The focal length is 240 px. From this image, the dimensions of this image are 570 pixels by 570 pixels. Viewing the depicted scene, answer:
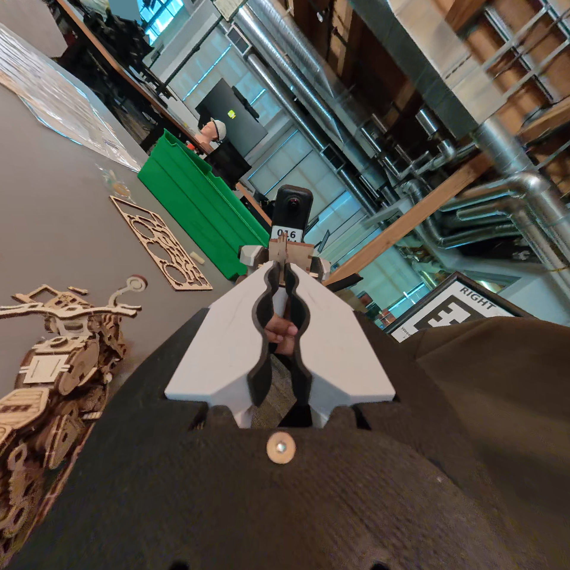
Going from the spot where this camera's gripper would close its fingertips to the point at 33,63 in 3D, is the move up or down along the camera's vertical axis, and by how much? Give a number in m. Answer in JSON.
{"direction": "up", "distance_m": 0.380}

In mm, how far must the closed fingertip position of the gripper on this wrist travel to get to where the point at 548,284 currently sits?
3511

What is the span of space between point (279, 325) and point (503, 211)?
293.2cm

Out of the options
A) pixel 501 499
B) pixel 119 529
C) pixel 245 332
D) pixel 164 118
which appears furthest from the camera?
pixel 164 118

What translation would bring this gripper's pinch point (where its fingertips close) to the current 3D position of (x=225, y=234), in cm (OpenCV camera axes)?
(-11.3, -8.0, 29.8)

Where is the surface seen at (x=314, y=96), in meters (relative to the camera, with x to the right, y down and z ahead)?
(0.573, -3.655, 4.641)

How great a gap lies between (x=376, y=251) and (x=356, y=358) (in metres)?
2.912

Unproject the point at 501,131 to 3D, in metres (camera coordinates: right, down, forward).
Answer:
(1.851, -1.317, 2.046)

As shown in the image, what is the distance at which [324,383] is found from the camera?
0.068 meters

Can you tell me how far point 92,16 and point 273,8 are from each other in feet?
12.052

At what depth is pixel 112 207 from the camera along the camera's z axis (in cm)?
31.6

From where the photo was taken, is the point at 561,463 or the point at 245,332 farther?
the point at 561,463

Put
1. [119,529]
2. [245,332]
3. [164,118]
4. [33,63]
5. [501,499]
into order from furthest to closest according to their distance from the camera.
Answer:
[164,118], [33,63], [501,499], [245,332], [119,529]

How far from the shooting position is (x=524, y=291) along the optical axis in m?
2.461

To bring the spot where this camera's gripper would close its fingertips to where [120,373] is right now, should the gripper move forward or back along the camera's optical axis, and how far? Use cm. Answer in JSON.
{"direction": "forward", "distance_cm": 2.2}

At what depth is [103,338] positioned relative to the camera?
13.7 cm

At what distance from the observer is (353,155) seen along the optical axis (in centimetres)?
491.6

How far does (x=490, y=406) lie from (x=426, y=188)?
431.1cm

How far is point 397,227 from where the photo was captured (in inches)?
106.50

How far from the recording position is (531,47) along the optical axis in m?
2.020

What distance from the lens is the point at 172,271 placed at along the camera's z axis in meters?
0.326

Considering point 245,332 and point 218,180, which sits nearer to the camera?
point 245,332

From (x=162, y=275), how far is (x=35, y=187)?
13.9 cm

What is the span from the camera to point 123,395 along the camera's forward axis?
6.4cm

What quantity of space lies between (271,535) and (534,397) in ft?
0.913

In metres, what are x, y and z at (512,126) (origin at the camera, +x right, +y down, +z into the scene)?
(2.320, -1.621, 2.439)
